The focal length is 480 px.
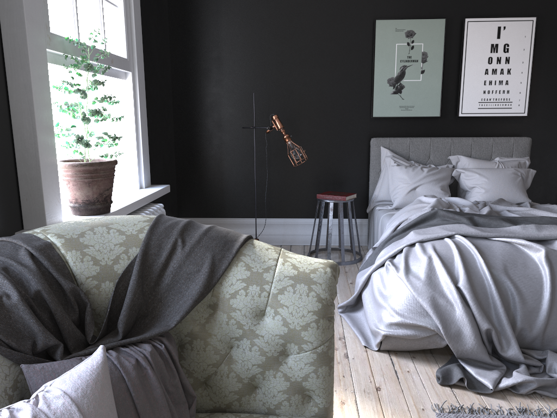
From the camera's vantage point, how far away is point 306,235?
5885 mm

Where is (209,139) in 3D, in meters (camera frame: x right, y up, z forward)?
(-0.83, 0.94, 5.75)

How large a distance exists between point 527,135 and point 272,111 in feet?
9.68

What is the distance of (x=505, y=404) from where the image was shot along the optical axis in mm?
2581

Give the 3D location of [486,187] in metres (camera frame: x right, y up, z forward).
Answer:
(2.13, 0.32, 4.93)

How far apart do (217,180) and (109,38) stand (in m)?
2.44

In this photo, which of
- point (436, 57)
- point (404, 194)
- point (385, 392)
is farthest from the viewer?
point (436, 57)

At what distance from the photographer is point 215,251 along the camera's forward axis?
1.82m

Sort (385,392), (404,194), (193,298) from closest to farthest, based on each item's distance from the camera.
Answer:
1. (193,298)
2. (385,392)
3. (404,194)

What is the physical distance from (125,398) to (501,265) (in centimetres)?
256

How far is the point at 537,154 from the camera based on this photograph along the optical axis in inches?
220

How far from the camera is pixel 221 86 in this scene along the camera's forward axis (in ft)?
18.4

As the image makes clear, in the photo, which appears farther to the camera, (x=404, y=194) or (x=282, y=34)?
(x=282, y=34)

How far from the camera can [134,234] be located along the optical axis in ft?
5.81

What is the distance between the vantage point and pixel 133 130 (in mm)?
4138

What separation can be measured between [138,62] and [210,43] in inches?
63.1

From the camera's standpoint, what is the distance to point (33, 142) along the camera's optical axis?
2.58 meters

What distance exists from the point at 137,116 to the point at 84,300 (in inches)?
114

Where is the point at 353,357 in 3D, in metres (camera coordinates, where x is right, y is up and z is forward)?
(0.48, -0.89, 3.10)

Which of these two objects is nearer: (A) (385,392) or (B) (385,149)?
(A) (385,392)

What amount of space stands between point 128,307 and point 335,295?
0.76 metres

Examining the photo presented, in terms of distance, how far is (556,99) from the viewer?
17.9 feet

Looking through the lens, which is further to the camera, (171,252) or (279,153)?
(279,153)
